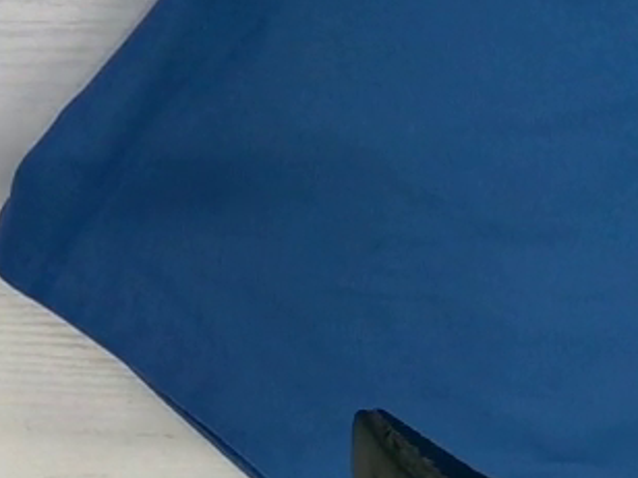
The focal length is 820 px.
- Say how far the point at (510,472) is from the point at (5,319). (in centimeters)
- 17.5 centimeters
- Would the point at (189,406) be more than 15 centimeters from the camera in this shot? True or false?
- true
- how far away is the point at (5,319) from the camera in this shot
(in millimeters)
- 239 millimeters
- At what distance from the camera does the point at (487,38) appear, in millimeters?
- 240 millimeters
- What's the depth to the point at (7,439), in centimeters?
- 25.0 centimeters
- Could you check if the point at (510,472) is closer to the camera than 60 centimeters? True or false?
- true
